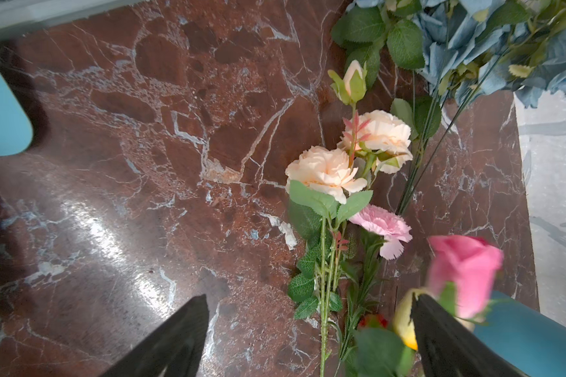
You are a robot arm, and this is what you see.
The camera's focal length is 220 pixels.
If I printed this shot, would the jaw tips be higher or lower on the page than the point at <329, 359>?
higher
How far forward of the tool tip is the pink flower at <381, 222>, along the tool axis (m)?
0.123
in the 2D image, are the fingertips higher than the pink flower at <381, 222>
no
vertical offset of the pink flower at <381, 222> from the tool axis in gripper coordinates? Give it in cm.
4.9 down
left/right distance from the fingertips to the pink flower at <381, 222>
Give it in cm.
7.5 right
